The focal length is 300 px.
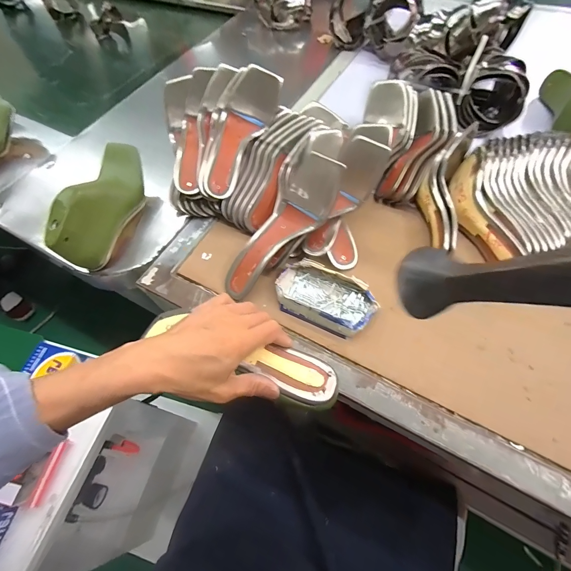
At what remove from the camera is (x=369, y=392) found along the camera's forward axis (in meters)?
0.359

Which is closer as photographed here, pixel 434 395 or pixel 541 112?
pixel 434 395

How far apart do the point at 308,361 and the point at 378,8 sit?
0.789 m

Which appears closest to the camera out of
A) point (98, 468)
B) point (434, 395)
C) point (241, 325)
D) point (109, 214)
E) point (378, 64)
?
point (241, 325)

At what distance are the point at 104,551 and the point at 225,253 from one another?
71.4 cm

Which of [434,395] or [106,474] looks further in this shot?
[106,474]

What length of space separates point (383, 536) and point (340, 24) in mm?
1077

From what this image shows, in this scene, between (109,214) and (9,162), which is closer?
(109,214)

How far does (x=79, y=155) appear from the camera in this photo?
67.8 centimetres

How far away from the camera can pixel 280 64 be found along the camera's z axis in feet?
3.408

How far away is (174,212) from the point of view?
1.825 ft

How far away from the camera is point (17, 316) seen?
4.058 feet

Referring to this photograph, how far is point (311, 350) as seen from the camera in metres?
0.388

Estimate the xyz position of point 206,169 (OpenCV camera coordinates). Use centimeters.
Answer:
(-12.2, -18.1, 46.7)

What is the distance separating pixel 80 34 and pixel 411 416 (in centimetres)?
156.8

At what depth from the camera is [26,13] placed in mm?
1160

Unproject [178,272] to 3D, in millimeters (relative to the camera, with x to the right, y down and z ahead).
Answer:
(-168, -20, 472)

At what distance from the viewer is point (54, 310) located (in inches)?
50.25

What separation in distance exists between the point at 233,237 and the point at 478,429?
16.20 inches

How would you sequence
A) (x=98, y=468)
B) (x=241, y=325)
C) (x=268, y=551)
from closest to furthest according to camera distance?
(x=241, y=325)
(x=268, y=551)
(x=98, y=468)

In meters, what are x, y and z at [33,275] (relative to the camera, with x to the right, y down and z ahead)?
(-1.080, -0.044, 1.290)

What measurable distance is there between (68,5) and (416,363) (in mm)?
1533

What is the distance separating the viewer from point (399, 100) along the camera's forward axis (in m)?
0.514
